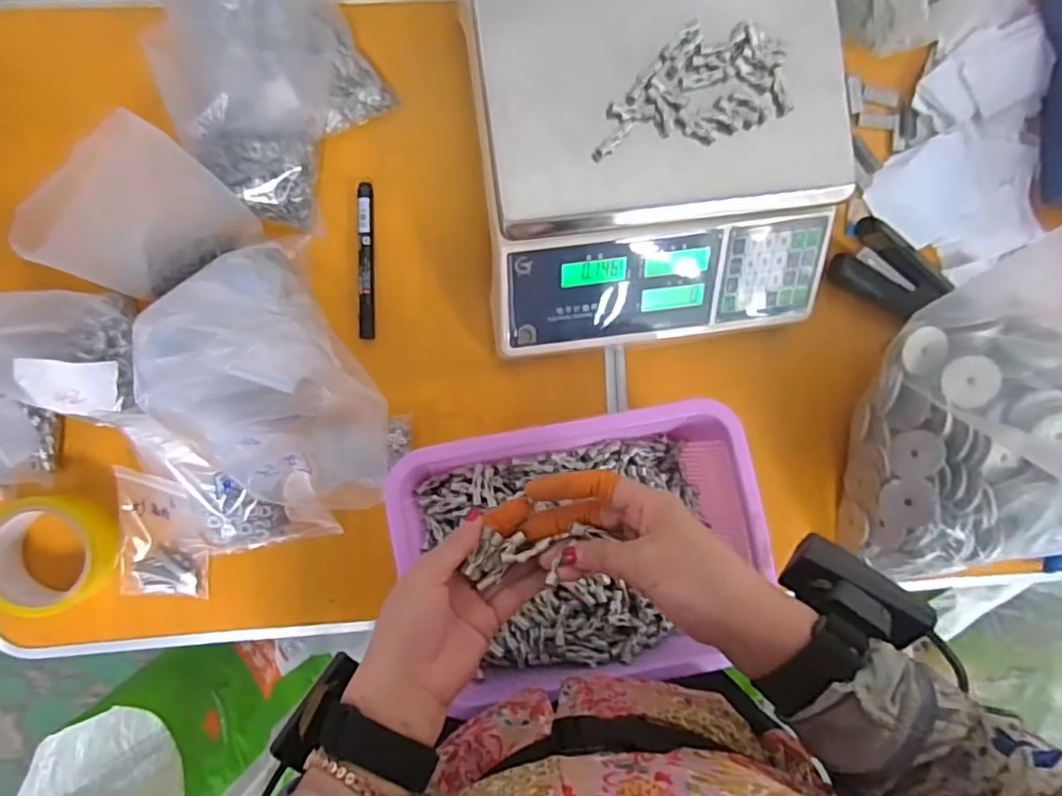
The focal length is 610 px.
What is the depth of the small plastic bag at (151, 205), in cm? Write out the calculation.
Edges: (113, 113), (250, 245)
Actual span parallel to the image plane ≈ 14.6 cm
Span in the image = √((250 − 113)² + (245 − 113)²) = 190 px
Distance from the camera = focal length × actual span ÷ span in the image = 610 × 14.6 ÷ 190 = 46.9 cm
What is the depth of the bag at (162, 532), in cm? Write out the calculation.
Edges: (161, 478), (161, 596)
Actual span parallel to the image plane ≈ 10.3 cm
Span in the image = 596 − 478 = 118 px
Distance from the camera = focal length × actual span ÷ span in the image = 610 × 10.3 ÷ 118 = 53.2 cm
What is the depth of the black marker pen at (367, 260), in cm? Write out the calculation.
Edges: (365, 180), (367, 341)
Actual span parallel to the image plane ≈ 14.7 cm
Span in the image = √((367 − 365)² + (341 − 180)²) = 161 px
Distance from the camera = focal length × actual span ÷ span in the image = 610 × 14.7 ÷ 161 = 55.7 cm
